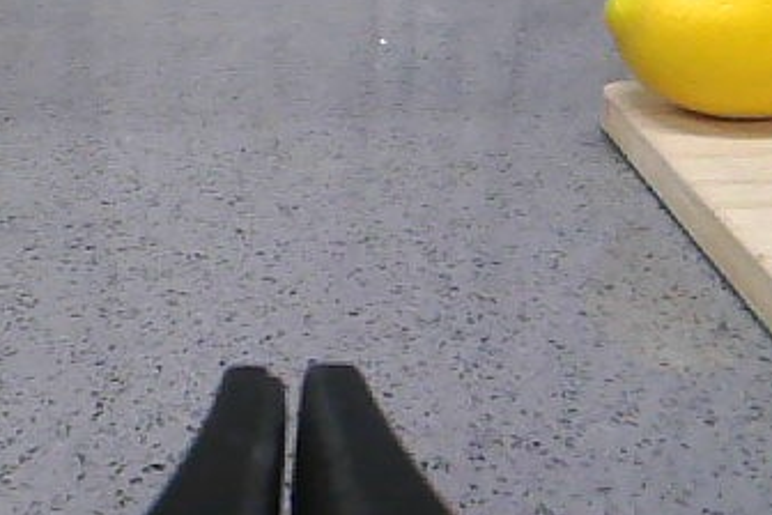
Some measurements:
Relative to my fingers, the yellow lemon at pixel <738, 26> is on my right.
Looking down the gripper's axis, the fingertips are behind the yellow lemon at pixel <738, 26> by 26 centimetres.
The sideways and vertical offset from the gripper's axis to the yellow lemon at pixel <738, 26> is 15 centimetres right and 3 centimetres down.
